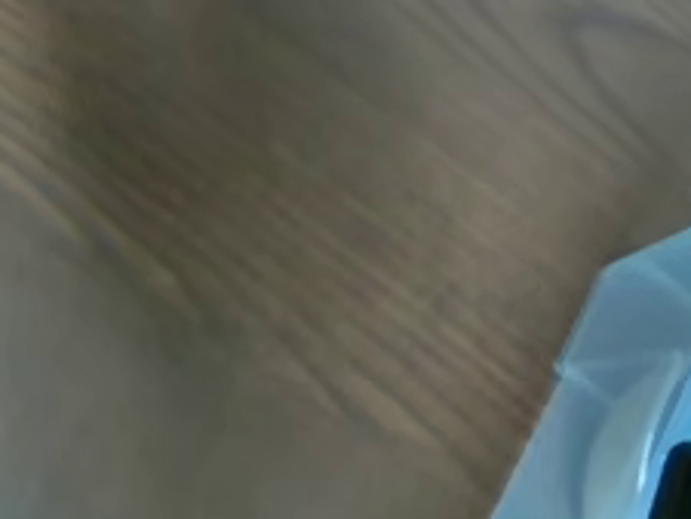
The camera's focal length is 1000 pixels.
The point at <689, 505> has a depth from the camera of 9 cm.
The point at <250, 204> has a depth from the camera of 47 cm.
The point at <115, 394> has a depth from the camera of 43 cm.
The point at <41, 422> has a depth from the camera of 41 cm.
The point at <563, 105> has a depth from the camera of 55 cm.
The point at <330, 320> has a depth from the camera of 47 cm.
